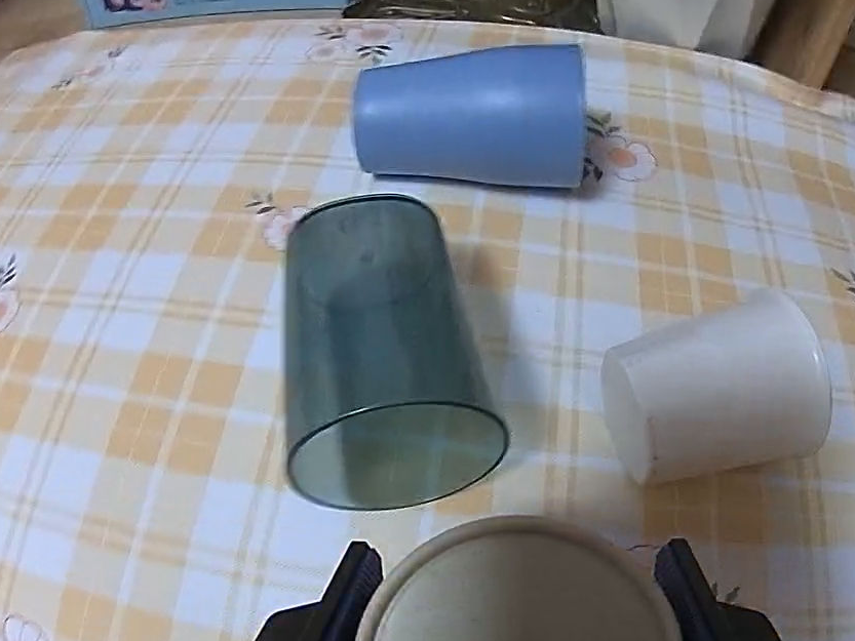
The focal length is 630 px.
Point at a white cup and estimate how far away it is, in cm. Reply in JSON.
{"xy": [722, 390], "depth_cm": 19.9}
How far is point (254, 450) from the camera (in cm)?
22.4
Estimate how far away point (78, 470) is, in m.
0.209
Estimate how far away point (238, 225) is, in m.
0.280
